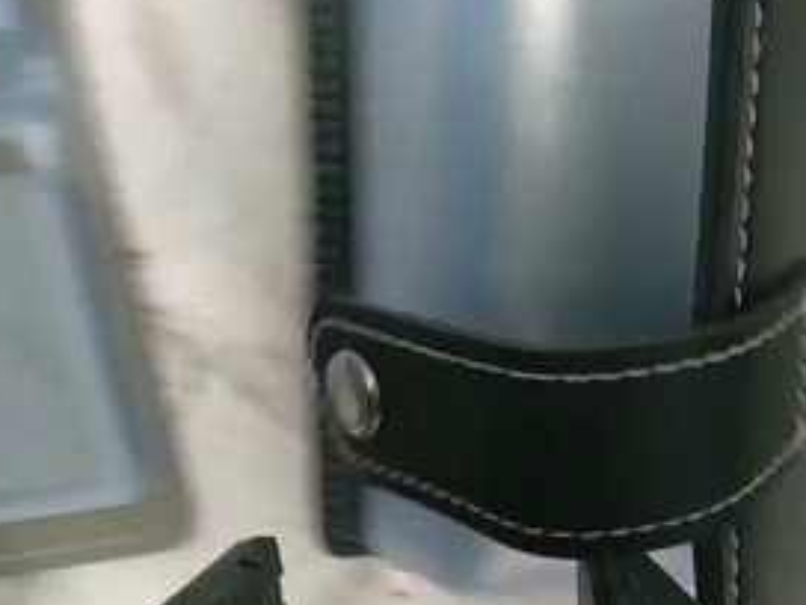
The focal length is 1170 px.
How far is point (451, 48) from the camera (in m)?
0.15
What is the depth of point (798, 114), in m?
0.13
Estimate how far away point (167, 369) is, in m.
0.19
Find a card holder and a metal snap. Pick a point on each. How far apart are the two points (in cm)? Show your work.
Card holder: at (603, 93), depth ≈ 14.7 cm
Metal snap: at (351, 389), depth ≈ 12.7 cm
Gap across the image ≈ 4.8 cm
Depth gap = 14.7 − 12.7 = 2.0 cm
Total distance = √(gap across the image² + depth gap²) = √(4.8² + 2.0²) = 5.2 cm
